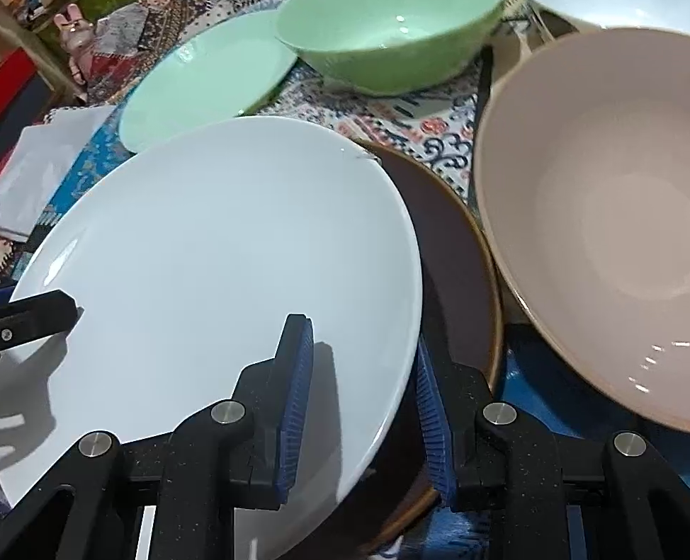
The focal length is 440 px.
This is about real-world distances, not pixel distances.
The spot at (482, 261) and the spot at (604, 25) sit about 214 millimetres from each other.
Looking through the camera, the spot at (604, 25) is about 216 millimetres away.
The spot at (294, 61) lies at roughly 288 millimetres from the camera.
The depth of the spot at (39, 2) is 1097 millimetres.
